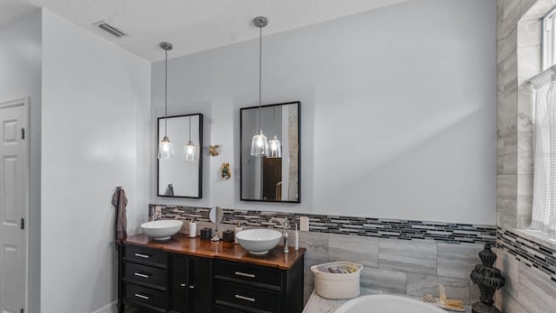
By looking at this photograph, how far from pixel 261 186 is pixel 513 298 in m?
1.99

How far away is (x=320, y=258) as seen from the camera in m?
2.43

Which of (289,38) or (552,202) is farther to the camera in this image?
(289,38)

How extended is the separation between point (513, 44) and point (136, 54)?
3544mm

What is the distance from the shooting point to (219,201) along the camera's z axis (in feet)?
9.56

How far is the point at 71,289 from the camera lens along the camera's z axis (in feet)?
8.10

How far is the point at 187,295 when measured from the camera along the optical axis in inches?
94.5

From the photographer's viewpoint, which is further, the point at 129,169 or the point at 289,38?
the point at 129,169

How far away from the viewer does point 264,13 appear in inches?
94.0

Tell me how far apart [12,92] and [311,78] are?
9.14ft

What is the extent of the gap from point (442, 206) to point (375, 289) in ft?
2.81

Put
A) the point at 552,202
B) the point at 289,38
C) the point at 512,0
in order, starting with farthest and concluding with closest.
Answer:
the point at 289,38 → the point at 512,0 → the point at 552,202

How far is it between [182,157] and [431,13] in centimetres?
278

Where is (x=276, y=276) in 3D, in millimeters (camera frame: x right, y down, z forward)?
(-15, 933, 2101)

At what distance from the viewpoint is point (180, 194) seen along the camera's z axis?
3107 millimetres

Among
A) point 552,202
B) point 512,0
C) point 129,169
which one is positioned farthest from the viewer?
point 129,169

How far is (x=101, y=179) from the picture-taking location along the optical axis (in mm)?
2783

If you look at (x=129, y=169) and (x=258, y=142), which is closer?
(x=258, y=142)

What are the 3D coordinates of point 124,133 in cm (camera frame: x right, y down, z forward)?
(-176, -27, 307)

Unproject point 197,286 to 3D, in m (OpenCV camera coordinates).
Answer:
(-0.71, 1.15, 2.38)

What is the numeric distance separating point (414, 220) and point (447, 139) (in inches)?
26.9

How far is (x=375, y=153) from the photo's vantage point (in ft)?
7.53

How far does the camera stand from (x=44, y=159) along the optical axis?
89.3 inches
